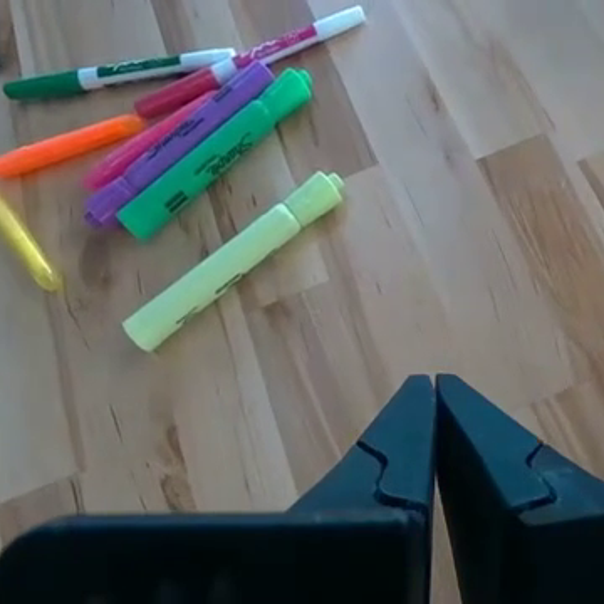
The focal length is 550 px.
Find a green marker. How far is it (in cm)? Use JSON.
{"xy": [205, 161], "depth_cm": 27.2}
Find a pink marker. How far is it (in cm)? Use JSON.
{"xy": [124, 156], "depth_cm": 28.6}
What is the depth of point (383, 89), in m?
0.291
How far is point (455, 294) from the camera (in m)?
0.250
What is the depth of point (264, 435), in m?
0.239
